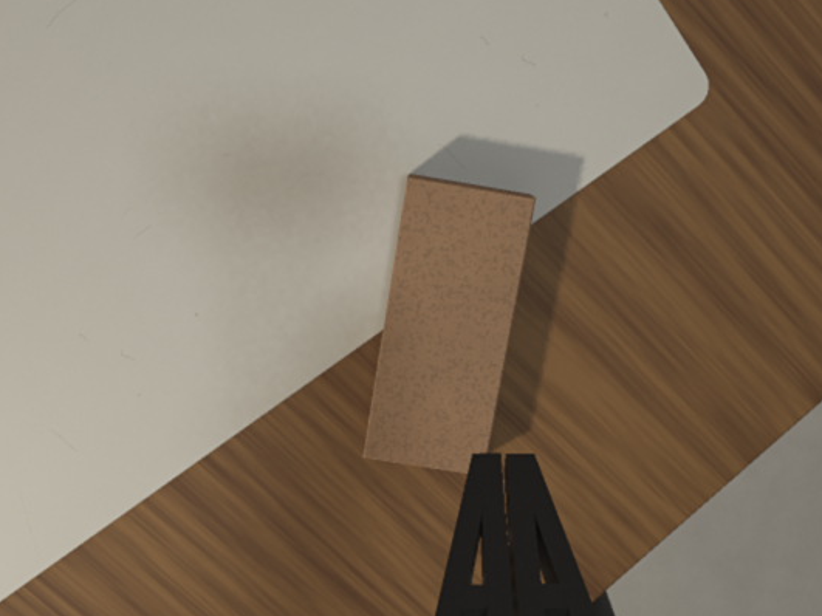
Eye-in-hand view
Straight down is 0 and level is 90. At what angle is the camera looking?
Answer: 13°
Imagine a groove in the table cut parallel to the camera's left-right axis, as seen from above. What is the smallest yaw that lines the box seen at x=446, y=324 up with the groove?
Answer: 81°
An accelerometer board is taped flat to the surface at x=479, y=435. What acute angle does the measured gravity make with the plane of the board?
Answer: 90°
